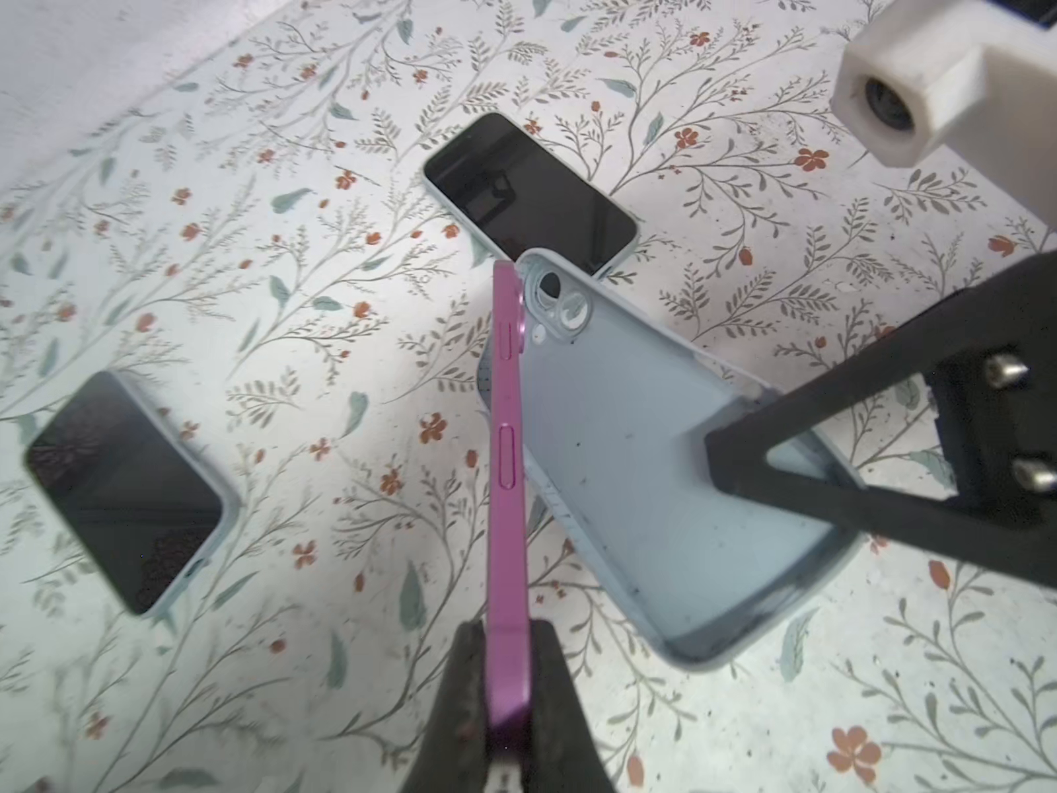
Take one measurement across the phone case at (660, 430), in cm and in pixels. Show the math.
Physical span ≈ 7.7 cm
Edge pixels: (551, 510), (741, 372)
Span in pixels = √((741 - 551)² + (510 - 372)²) = 235 px
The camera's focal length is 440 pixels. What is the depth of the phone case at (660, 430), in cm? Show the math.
Depth = focal length · physical span / span in pixels = 440 · 7.7 / 235 = 14.4 cm
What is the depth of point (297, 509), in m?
0.25
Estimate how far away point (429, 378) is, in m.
0.27
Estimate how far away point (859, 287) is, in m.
0.24
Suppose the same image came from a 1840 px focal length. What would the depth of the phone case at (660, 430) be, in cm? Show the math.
Depth = focal length · physical span / span in pixels = 1840 · 7.7 / 235 = 60.3 cm
